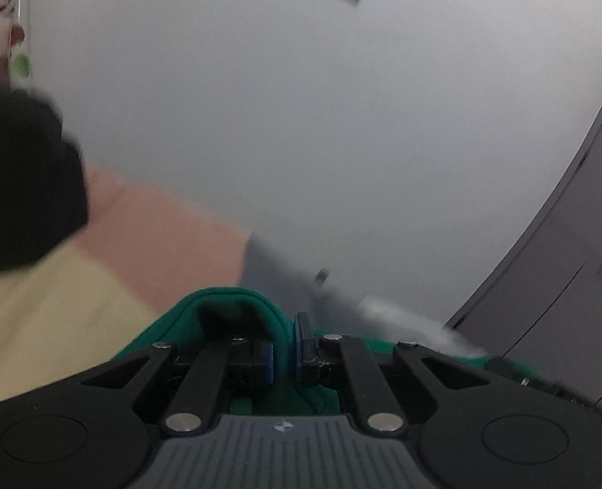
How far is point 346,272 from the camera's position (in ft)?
4.973

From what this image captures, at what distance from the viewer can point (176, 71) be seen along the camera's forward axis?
1.019 m

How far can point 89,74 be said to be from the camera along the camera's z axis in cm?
95.8

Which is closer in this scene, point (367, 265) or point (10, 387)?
point (10, 387)

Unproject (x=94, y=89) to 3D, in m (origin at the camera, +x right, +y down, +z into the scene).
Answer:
(-0.750, -0.569, 0.992)

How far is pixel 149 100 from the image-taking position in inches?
41.57

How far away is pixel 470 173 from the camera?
135.3 cm

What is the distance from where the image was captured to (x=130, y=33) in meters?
0.918

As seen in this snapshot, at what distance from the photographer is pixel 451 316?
1747 mm

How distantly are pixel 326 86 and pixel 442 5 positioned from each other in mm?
592

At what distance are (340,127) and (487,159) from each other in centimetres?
69.3

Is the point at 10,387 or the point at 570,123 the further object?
the point at 570,123

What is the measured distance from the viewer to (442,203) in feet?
4.625

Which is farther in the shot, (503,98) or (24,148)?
(503,98)

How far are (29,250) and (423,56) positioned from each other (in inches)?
51.94

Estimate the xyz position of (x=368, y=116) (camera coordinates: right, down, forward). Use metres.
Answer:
(0.250, -0.472, 1.185)

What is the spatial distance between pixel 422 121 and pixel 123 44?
45.19 inches

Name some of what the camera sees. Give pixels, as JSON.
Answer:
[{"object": "grey door", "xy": [584, 274]}, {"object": "green knitted garment", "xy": [240, 308]}]
